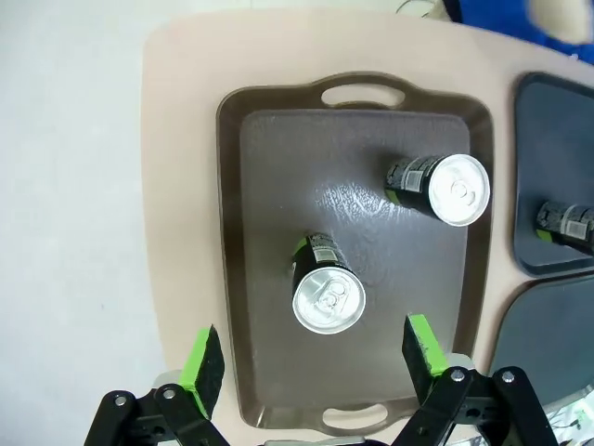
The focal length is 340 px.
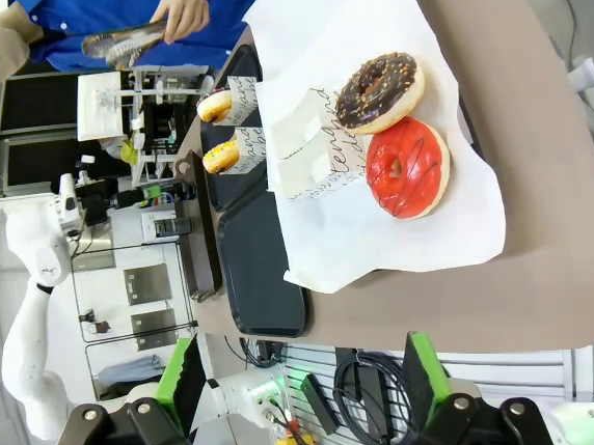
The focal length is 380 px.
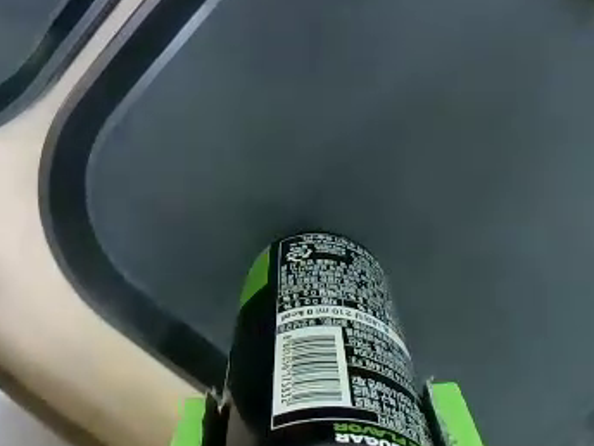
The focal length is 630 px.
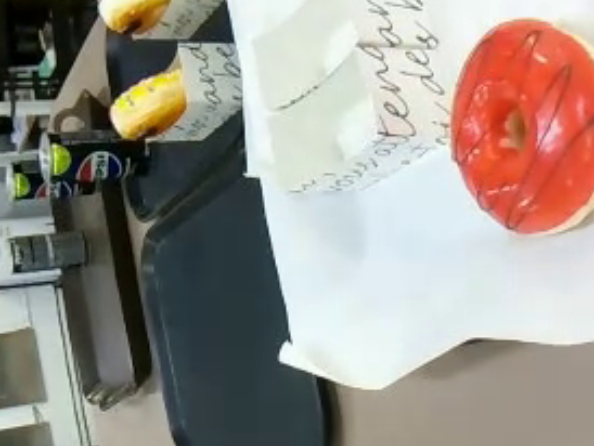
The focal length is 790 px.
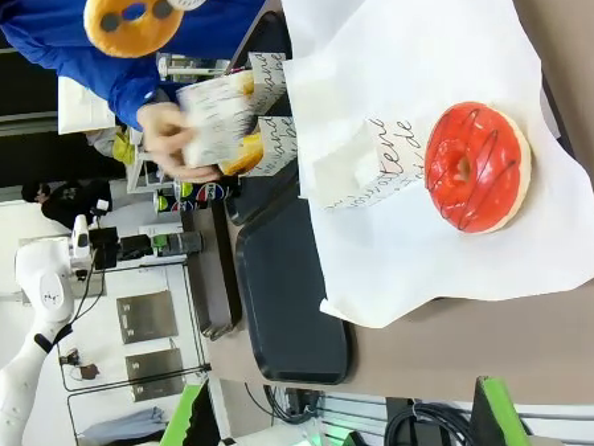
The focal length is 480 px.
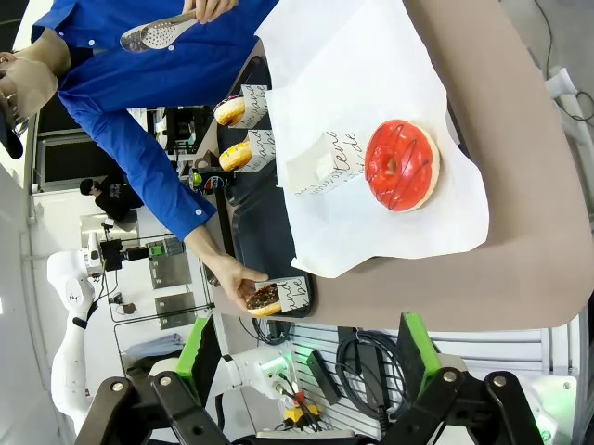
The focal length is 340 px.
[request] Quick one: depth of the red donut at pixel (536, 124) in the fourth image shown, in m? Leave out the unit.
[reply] 0.321
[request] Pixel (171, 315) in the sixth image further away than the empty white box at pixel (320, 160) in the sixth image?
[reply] yep
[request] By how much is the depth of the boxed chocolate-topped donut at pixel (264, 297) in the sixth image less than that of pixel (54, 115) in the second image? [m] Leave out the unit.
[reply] 3.444
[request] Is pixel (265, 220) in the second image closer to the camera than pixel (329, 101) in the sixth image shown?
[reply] nope
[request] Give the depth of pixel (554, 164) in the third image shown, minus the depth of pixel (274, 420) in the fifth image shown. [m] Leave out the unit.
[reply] -0.890
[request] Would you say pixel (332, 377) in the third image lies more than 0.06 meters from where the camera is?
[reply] yep
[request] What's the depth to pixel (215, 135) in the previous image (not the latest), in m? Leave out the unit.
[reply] 0.600
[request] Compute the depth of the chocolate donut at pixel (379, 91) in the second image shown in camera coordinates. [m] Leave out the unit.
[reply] 0.305
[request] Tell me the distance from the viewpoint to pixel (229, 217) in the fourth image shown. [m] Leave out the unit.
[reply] 0.680
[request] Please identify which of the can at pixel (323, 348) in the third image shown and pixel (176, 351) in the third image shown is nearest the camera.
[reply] can at pixel (323, 348) in the third image shown
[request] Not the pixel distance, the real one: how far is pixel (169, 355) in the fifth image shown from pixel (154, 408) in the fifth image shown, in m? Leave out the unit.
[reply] 0.513
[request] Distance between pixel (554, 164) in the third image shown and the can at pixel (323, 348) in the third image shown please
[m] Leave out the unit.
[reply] 0.134
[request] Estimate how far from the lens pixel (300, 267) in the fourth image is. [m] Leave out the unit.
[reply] 0.497
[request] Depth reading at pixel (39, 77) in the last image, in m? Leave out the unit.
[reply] 0.521
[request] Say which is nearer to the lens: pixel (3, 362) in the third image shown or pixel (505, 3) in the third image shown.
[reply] pixel (505, 3) in the third image shown
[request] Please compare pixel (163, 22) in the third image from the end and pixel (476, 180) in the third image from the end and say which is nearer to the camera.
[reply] pixel (476, 180) in the third image from the end
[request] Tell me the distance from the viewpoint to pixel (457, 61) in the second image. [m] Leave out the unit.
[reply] 0.303
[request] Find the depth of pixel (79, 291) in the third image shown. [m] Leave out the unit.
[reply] 0.222
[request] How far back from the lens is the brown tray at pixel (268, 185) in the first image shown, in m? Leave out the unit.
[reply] 0.334
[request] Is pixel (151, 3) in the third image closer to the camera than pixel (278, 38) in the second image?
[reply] yep
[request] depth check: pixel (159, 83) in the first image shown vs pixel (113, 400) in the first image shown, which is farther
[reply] pixel (159, 83) in the first image shown
